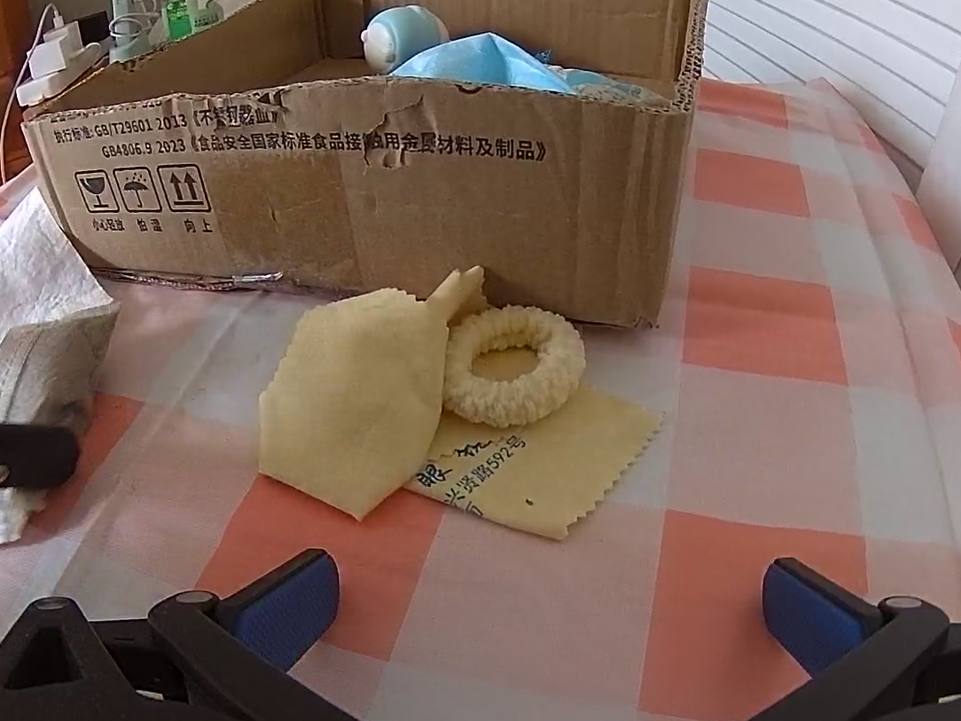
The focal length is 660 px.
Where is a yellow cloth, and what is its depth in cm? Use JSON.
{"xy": [351, 404], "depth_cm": 16.6}
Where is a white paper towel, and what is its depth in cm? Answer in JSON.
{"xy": [35, 361], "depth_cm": 16.4}
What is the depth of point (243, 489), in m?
0.165
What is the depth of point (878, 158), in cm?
35.0
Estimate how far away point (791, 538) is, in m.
0.160
